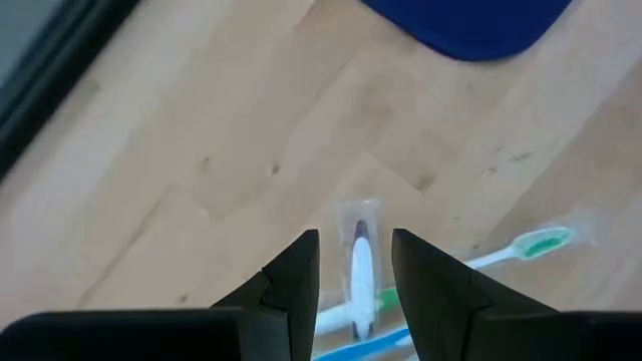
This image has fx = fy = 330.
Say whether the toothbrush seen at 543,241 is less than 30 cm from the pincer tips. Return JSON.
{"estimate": true}
